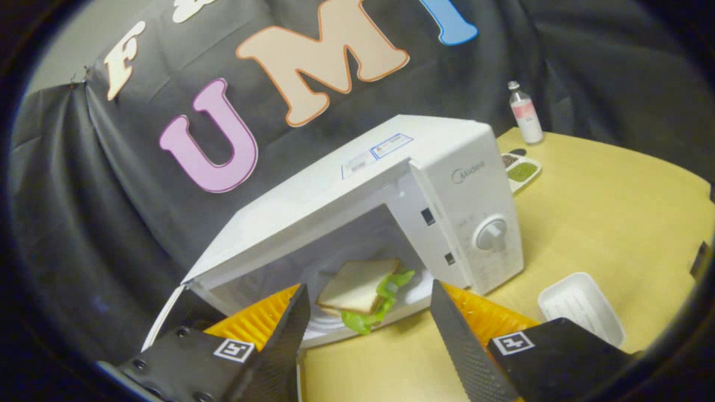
> Estimate depth: the microwave oven at x=409, y=197.
roughly 22.1 cm
> Distance of the small bottle at x=526, y=112 relative to the turntable plate at x=322, y=318?
roughly 67.2 cm
> Quick one: depth of the spot at x=545, y=311?
roughly 18.0 cm
> How far away from the viewer does the spot at x=495, y=44 sit?
roughly 48.0 cm
> Could you work out the distance between the microwave oven at x=409, y=197 and the spot at x=457, y=107?
roughly 50.9 cm
> Can you estimate how far the spot at x=561, y=175 is from the spot at x=360, y=347?
roughly 53.1 cm
> what is the distance from camera to the spot at x=324, y=33 minus the distance to the spot at x=360, y=347
roughly 13.1 cm
